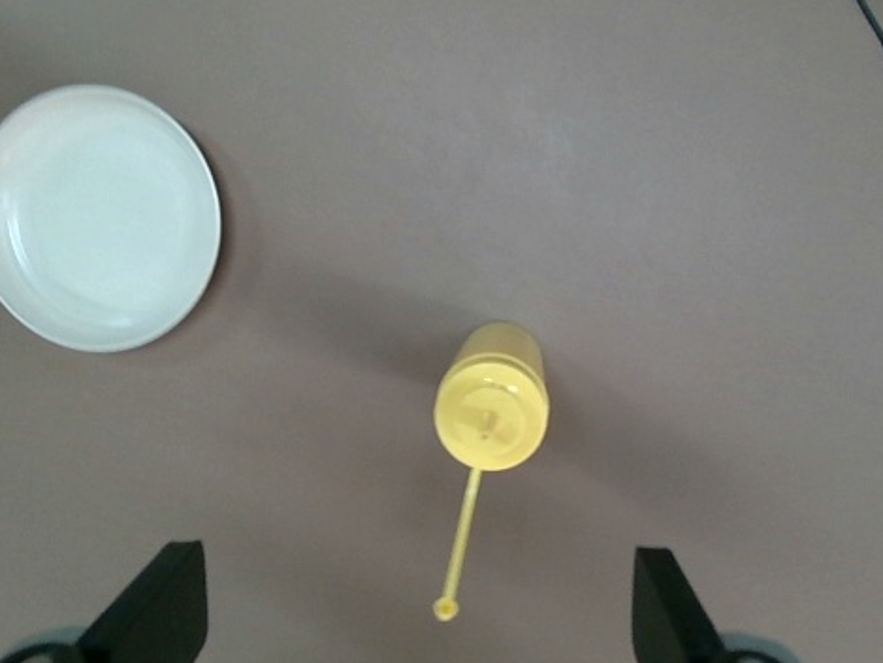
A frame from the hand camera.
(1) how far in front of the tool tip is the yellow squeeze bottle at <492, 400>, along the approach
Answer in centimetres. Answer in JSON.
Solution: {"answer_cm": 22.6}
